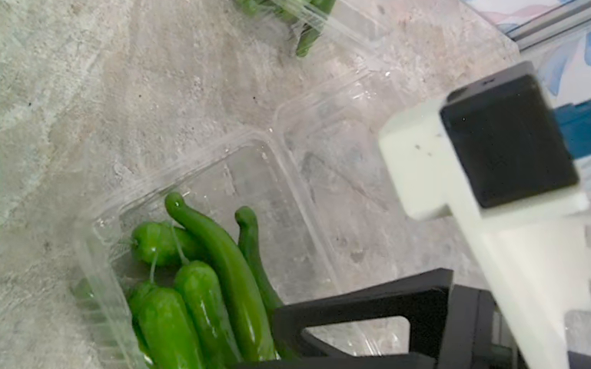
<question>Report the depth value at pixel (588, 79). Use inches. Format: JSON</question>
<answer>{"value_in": 32.6}</answer>
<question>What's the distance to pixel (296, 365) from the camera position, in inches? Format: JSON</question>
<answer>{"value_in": 7.7}</answer>
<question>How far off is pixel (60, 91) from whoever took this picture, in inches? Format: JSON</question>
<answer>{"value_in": 9.9}</answer>
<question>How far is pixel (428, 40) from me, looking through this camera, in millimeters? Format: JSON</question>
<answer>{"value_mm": 613}</answer>
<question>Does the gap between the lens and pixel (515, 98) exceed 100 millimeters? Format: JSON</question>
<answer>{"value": true}</answer>
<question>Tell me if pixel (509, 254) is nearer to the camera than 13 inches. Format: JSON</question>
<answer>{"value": true}</answer>
